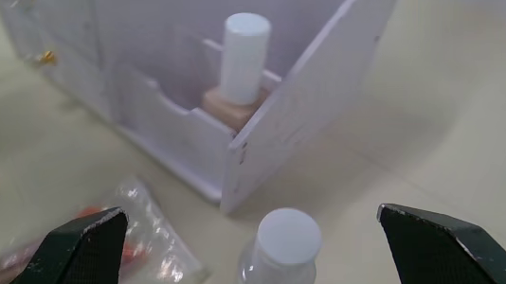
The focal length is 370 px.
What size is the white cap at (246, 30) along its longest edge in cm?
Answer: Roughly 4.9 centimetres.
